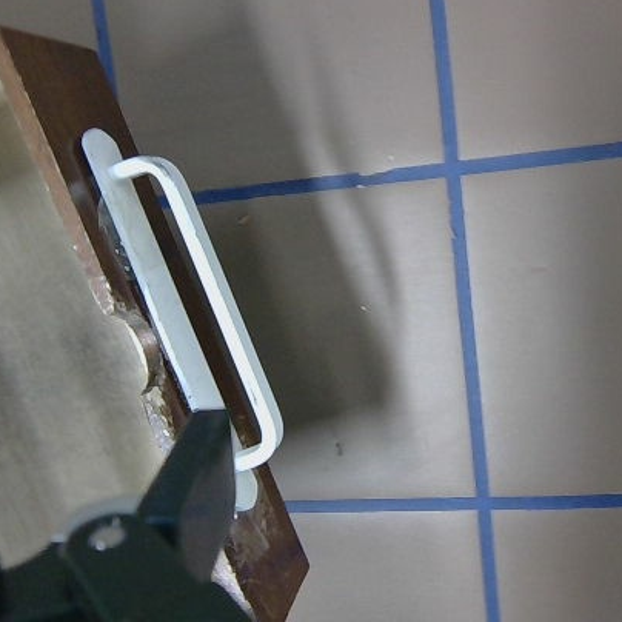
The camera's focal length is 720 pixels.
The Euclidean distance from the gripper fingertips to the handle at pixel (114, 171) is 254 millimetres.
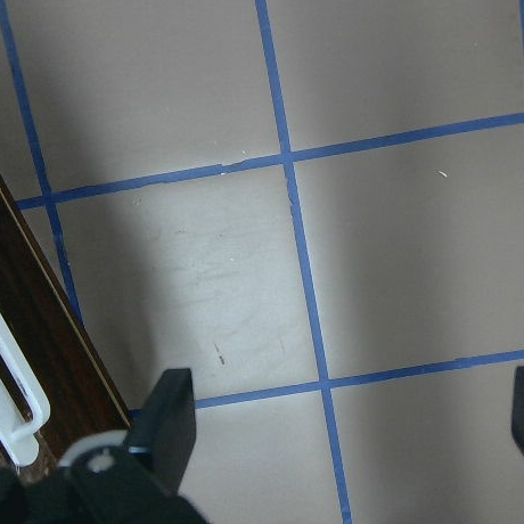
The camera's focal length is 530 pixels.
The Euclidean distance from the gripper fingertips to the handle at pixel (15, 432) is 333 millimetres.
